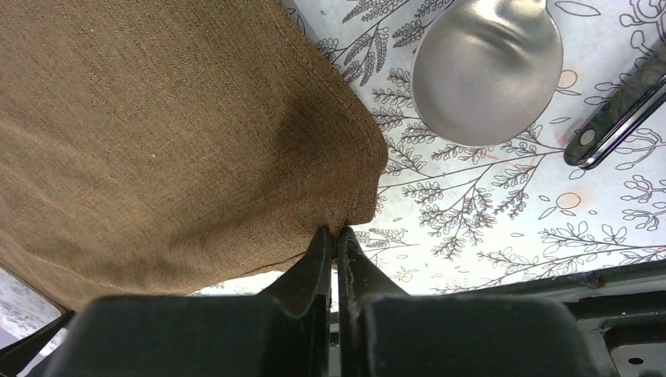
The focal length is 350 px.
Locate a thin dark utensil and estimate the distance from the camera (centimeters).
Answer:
(627,110), 11.2 centimeters

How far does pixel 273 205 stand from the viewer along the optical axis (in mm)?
193

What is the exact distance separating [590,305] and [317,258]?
0.168 metres

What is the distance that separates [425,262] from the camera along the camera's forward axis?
7.66 inches

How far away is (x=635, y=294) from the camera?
0.171 m

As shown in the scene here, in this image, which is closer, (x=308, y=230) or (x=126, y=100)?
(x=308, y=230)

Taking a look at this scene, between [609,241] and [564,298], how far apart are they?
0.159ft

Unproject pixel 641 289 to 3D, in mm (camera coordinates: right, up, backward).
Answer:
(154, -50, -168)

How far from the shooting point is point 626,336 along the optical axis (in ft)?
0.572

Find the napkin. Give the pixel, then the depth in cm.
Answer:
(154,133), 20.3 cm

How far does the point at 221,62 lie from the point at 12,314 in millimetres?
567

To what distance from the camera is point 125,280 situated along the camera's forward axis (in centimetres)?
30.0

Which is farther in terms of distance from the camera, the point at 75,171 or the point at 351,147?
the point at 75,171

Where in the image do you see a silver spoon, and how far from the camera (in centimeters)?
[487,73], 11.6 centimeters

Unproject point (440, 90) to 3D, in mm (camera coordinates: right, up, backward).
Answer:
(37, 34, -119)

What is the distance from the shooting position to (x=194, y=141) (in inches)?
7.75

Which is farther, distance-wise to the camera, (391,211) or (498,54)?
(391,211)

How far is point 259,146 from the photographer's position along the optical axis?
0.603 ft

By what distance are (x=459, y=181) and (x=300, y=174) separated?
0.079 meters

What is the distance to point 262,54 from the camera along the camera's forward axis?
15.4 cm
